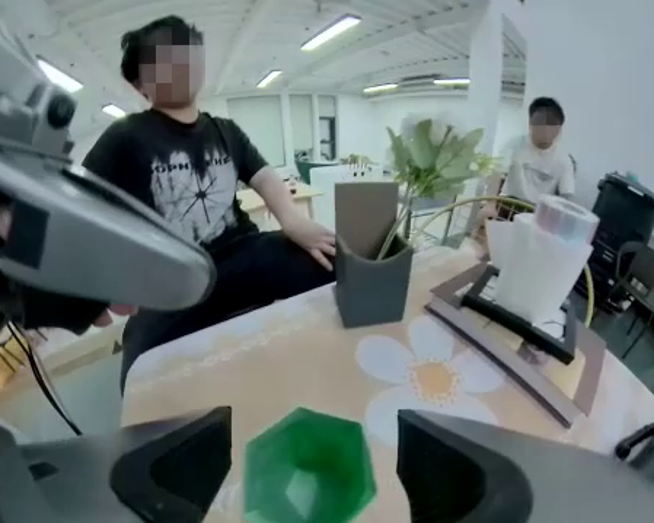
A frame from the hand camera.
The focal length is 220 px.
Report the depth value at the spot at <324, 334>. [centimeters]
approx. 26.2 centimeters
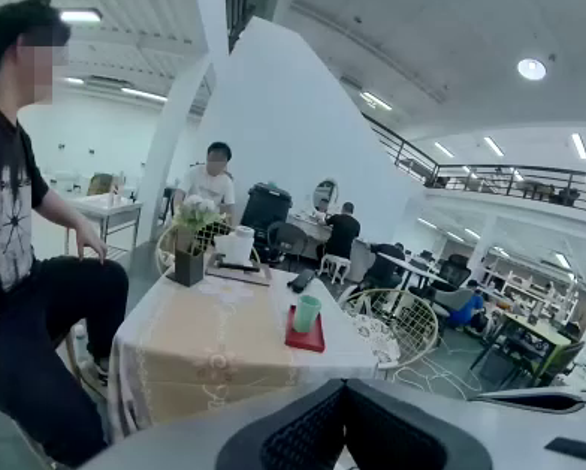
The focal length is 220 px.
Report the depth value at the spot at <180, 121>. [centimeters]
approx. 244.1 centimeters
